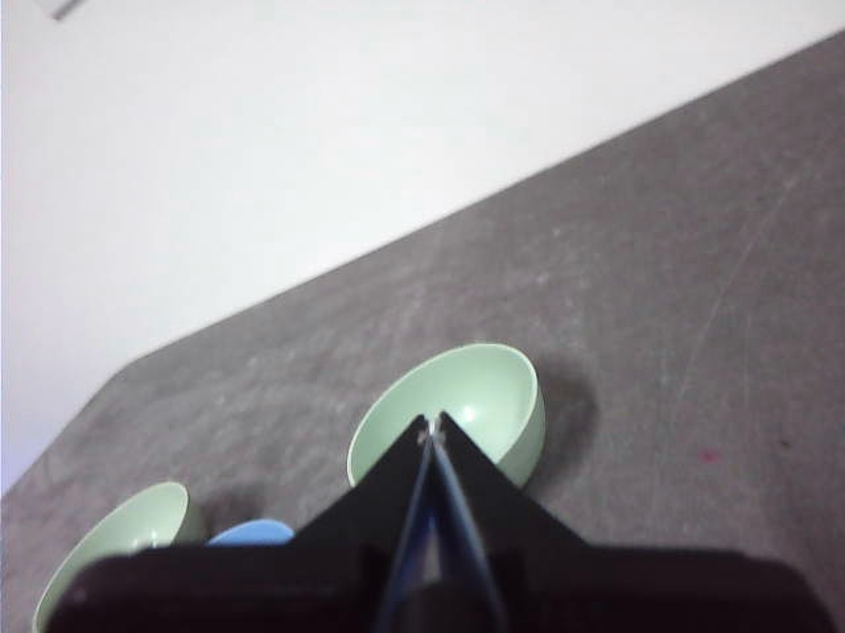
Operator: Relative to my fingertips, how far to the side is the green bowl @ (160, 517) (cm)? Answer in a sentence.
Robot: The arm's lateral step to align the jaws with the green bowl @ (160, 517) is 22.5 centimeters left.
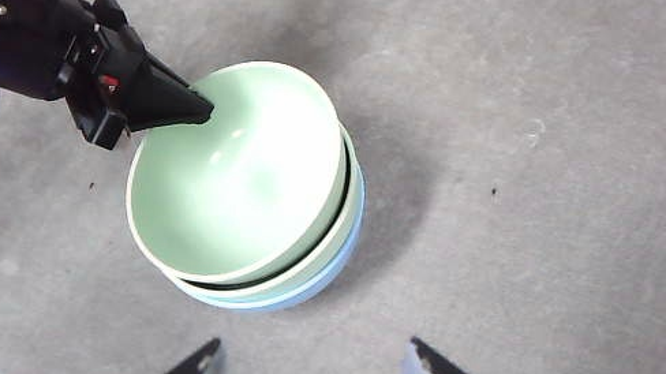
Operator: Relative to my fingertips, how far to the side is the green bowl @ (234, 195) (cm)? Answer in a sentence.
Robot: The arm's lateral step to align the jaws with the green bowl @ (234, 195) is 5.3 centimeters left.
